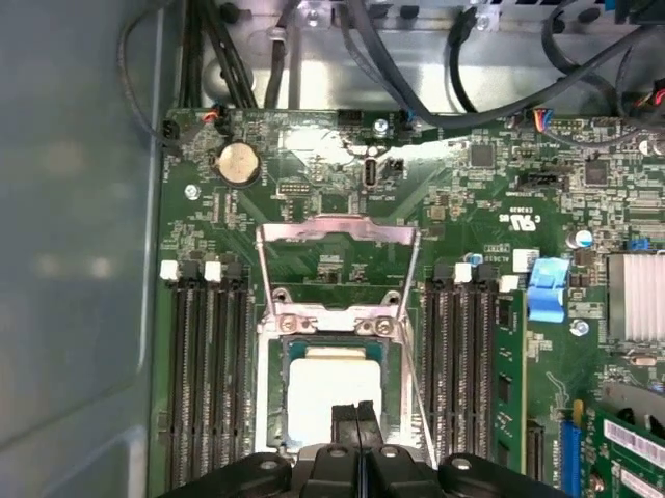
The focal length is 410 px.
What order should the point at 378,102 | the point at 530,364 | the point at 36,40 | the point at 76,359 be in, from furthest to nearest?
1. the point at 378,102
2. the point at 530,364
3. the point at 76,359
4. the point at 36,40

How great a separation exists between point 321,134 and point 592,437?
0.620ft

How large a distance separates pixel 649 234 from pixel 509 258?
7.2 centimetres

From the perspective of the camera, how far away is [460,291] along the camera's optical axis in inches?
7.84

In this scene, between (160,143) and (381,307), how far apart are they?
0.437 ft

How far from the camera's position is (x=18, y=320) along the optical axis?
0.118 m

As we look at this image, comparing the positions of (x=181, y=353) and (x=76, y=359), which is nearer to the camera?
(x=76, y=359)

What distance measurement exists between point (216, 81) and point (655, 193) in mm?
237

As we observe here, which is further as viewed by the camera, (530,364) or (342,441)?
(530,364)

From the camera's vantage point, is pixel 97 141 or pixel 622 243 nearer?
pixel 97 141

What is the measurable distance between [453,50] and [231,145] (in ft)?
0.421

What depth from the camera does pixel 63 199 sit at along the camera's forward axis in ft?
0.445

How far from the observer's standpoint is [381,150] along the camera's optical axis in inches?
8.22

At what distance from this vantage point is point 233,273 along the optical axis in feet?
0.616

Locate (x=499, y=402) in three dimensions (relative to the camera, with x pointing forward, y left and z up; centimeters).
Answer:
(19.0, -7.8, -6.9)

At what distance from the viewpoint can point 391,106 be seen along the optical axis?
0.736 feet

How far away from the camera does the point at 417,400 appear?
0.654 ft

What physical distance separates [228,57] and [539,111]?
0.161m

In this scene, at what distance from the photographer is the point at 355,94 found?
0.226 meters

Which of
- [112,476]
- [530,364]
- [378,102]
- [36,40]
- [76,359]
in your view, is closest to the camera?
[36,40]

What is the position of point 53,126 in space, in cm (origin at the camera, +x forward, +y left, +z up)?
(12.8, 8.7, 4.0)

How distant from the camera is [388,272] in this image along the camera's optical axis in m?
0.205

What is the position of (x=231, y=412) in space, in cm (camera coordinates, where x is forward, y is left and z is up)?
(20.0, 4.8, -7.7)
